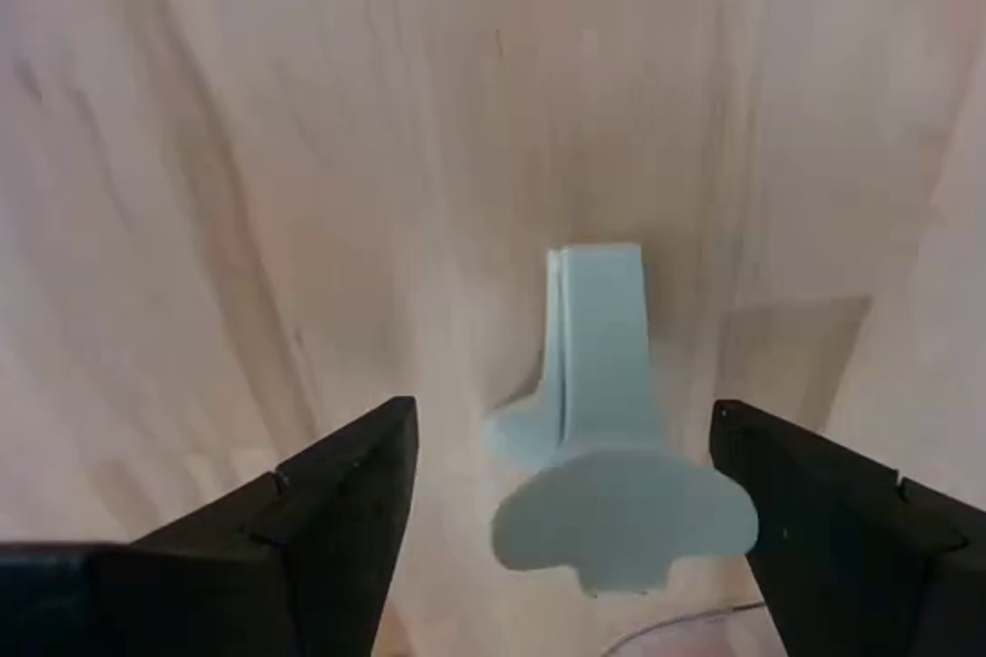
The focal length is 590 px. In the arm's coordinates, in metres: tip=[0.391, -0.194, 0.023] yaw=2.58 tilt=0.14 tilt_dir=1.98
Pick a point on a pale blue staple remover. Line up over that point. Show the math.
Pale blue staple remover: at (596, 448)
Going straight down, the gripper lands at: (568, 437)
Gap right in the picture: about -0.001 m
Gap up in the picture: about 0.015 m
Picture right, in the arm's axes = (cos(yaw), sin(yaw)) = (cos(2.58), sin(2.58)) = (-0.846, 0.533)
Picture up, in the arm's axes = (-sin(yaw), cos(yaw)) = (-0.533, -0.846)
Move = gap right * picture right + gap up * picture up = -0.001 * (-0.846, 0.533) + 0.015 * (-0.533, -0.846) = (-0.007, -0.013) m
Goal = tip + move = (0.391, -0.194) + (-0.007, -0.013) = (0.384, -0.207) m
Distance to move = sqrt((-0.007)^2 + (-0.013)^2) = 0.015 m
Lined up before the move (within 0.02 m)? 0.015 < 0.02, so yes
